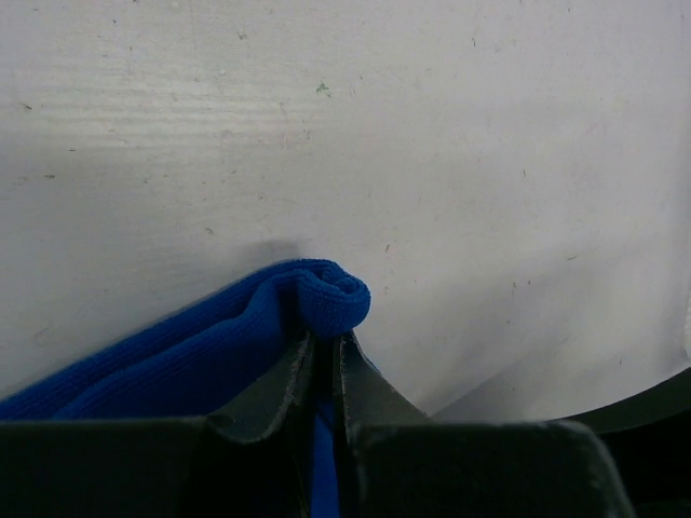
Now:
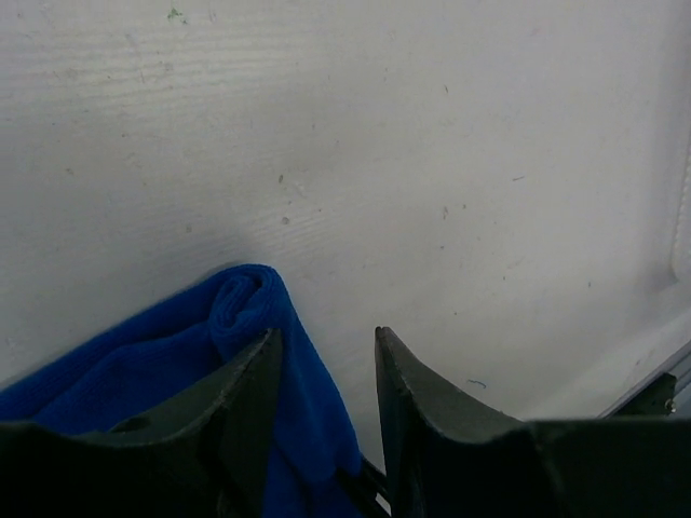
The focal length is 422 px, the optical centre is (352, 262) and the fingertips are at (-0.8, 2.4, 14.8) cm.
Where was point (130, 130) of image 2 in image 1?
[267, 192]
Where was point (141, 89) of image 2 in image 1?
[284, 154]
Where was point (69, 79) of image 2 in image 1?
[225, 140]
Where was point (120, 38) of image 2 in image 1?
[275, 105]
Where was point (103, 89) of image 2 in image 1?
[251, 151]
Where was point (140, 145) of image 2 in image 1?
[274, 207]
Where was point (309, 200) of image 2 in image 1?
[407, 270]
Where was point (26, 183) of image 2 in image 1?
[168, 240]
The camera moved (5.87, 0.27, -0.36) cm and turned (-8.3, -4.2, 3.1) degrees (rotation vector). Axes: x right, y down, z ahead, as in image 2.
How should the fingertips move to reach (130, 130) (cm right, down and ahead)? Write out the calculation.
In image 1: (267, 192)
Lens distortion: small
With the camera's turn undone = (267, 192) rotated by (8.3, 4.2, -3.1) degrees = (291, 133)
Parallax in x = 291 - 130 = 161 px
Pixels from centre = 291 - 352 = -61 px
Depth = (focal length × move right - pixels from centre × move ahead) / parallax = (422 × 5.87 - (-61) × (-0.36)) / 161 = (2477.14 - 21.96) / 161 = 2455.18 / 161 = 15.2 cm
Right of the camera ≈ -8.1 cm
Down from the camera ≈ -4.9 cm
Offset = (right, down, depth) - fingertips = (-8.1, -4.9, 15.2) - (-0.8, 2.4, 14.8) = (-7.3, -7.3, 0.4) cm
If I closed now, would that point be between the fingertips? no
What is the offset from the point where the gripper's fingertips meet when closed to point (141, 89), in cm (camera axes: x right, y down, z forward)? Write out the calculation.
In image 1: (284, 154)
Lens distortion: small
With the camera's turn undone = (284, 154) rotated by (8.3, 4.2, -3.1) degrees = (305, 91)
Parallax in x = 305 - 141 = 164 px
Pixels from centre = 305 - 352 = -47 px
Depth = (focal length × move right - pixels from centre × move ahead) / parallax = (422 × 5.87 - (-47) × (-0.36)) / 164 = (2477.14 - 16.92) / 164 = 2460.22 / 164 = 15.0 cm
Right of the camera = (x - centre x) × depth / focal length = (141 - 352) × 15.0 / 422 = -7.5 cm
Down from the camera = (y - centre y) × depth / focal length = (89 - 262) × 15.0 / 422 = -6.1 cm
Offset = (right, down, depth) - fingertips = (-7.5, -6.1, 15.0) - (-0.8, 2.4, 14.8) = (-6.7, -8.5, 0.2) cm
If I closed now, would that point be between the fingertips? no
